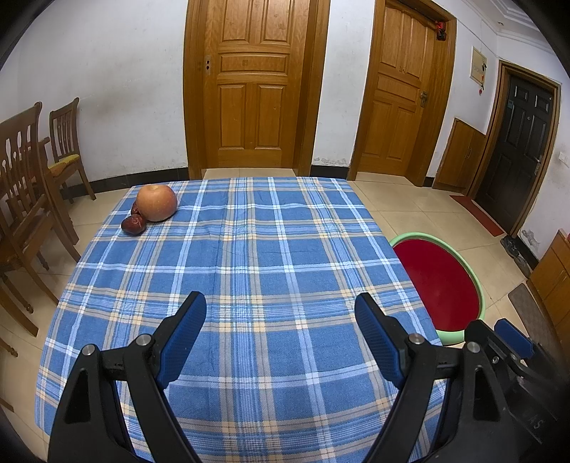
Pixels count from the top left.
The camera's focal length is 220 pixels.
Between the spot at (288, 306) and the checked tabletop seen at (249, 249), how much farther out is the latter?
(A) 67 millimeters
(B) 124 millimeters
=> (A) 67 millimeters
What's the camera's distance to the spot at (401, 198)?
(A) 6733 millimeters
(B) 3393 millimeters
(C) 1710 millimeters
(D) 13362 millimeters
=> (C) 1710 millimeters
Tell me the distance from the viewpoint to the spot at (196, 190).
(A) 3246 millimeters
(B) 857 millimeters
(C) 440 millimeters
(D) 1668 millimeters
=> (C) 440 millimeters
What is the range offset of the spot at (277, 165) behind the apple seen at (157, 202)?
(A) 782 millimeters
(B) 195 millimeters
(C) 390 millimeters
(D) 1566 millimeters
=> (D) 1566 millimeters
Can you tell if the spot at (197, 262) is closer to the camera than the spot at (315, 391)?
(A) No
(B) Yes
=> (A) No
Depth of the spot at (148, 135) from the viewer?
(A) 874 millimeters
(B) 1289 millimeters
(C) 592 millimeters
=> (B) 1289 millimeters
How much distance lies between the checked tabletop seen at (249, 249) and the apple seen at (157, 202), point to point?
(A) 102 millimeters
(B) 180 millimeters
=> (B) 180 millimeters
